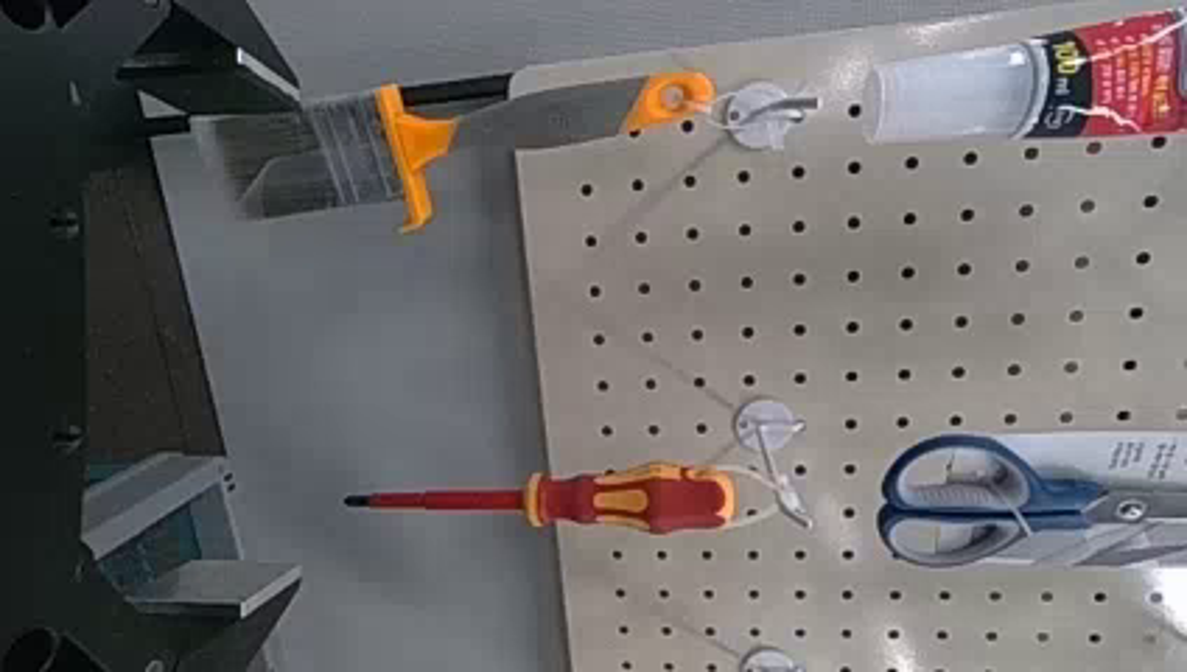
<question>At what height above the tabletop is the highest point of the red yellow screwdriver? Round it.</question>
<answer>0.12 metres</answer>
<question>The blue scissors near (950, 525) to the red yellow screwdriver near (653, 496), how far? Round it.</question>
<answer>0.14 metres</answer>
